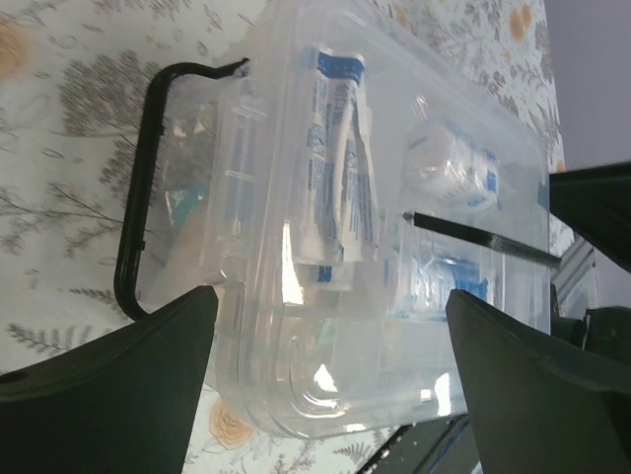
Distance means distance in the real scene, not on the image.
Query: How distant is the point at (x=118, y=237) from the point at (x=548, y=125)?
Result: ~62.0 cm
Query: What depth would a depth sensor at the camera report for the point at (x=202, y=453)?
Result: ~26.4 cm
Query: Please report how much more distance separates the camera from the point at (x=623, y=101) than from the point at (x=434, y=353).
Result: ~43.5 cm
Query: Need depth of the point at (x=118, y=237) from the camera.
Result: ~23.4 cm
